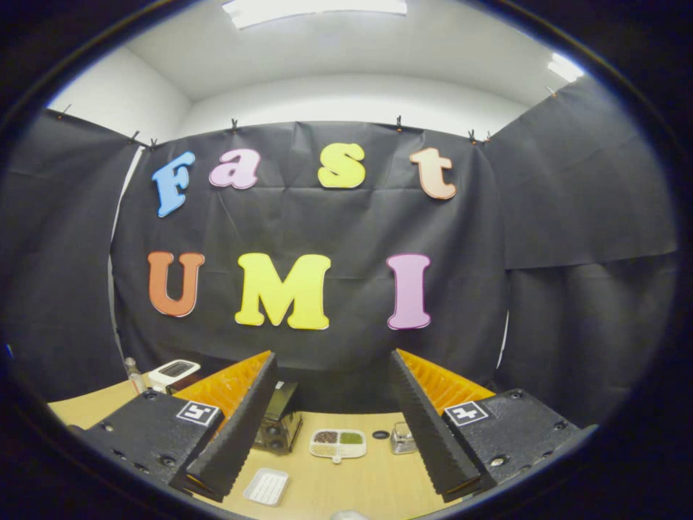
estimated depth of the dark grille at 174,373 ... 544 millimeters.
the spot at 145,205 camera distance ... 821 millimeters.
estimated depth of the toaster oven at 279,422 ... 394 millimeters.
the spot at 419,334 observed depth ... 787 millimeters.
3D dist the toaster oven at 279,422 to the dark grille at 174,373 ... 474 millimeters.
